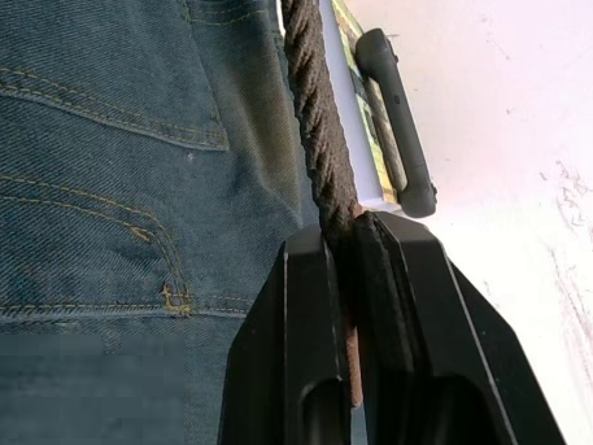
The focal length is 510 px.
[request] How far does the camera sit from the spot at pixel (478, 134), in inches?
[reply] It's about 26.3 in away.
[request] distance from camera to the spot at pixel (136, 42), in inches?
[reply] Close to 10.1 in.
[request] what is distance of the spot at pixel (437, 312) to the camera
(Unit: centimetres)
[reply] About 6.5 cm from the camera.
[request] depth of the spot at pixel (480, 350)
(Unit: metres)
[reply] 0.061 m or so.
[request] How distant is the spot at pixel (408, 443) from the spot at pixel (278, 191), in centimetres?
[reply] It's about 25.7 cm.
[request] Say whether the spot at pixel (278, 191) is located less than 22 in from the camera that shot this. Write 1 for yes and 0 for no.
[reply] 1
